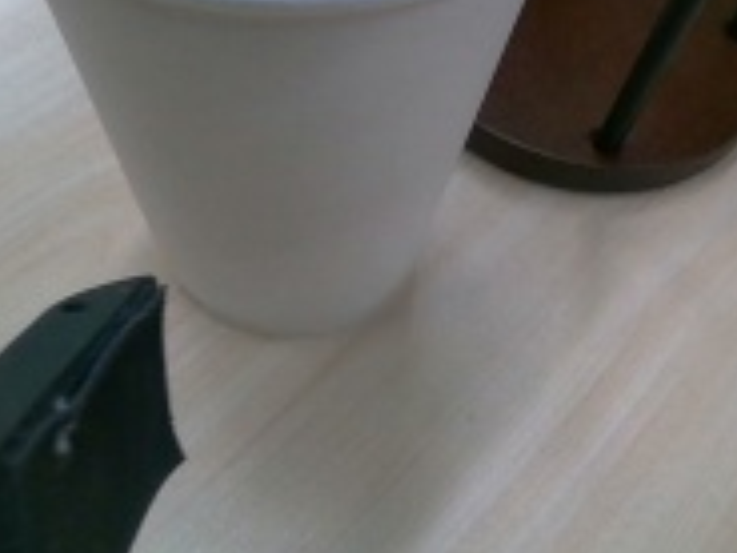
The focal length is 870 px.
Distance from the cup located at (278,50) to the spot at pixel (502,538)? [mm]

114 mm

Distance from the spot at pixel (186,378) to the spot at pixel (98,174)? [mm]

60 mm

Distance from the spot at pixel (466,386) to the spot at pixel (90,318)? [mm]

115 mm

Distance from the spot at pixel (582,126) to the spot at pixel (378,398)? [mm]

89 mm

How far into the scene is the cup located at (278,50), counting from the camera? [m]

0.108 m

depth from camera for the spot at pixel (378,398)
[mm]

190 mm

